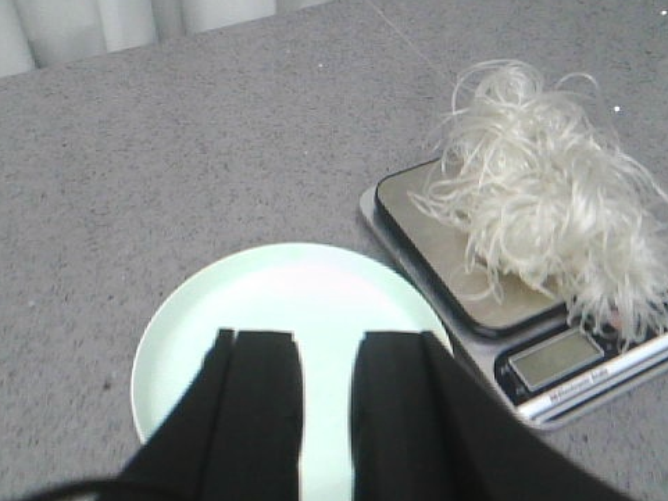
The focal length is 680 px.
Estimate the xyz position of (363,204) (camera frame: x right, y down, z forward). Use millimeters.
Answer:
(21, -32, 480)

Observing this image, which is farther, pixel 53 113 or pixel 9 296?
pixel 53 113

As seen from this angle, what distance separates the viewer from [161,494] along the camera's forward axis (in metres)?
0.071

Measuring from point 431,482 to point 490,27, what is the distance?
26.04 inches

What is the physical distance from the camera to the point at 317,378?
0.403 meters

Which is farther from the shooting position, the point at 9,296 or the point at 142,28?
the point at 142,28

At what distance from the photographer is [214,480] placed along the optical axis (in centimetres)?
7.7

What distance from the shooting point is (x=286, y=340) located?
110mm

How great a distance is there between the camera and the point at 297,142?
0.551 metres

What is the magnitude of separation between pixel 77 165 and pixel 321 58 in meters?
0.243

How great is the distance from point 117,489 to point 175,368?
34.1 cm

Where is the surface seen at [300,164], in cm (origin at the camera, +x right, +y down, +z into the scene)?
(-2.6, -6.8, 53.4)

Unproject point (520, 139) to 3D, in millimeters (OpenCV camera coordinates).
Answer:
(114, -68, 415)

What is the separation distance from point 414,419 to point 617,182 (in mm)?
349

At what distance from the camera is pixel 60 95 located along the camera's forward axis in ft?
1.908

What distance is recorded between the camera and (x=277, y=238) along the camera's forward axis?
0.481m

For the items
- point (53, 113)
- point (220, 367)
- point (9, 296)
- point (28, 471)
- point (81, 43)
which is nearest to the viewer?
point (220, 367)

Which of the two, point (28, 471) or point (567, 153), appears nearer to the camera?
point (28, 471)

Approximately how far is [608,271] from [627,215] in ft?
0.111

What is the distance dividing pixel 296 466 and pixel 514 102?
1.276ft

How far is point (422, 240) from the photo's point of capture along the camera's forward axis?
437mm

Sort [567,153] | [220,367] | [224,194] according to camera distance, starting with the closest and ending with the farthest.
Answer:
[220,367]
[567,153]
[224,194]

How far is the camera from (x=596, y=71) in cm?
63.2
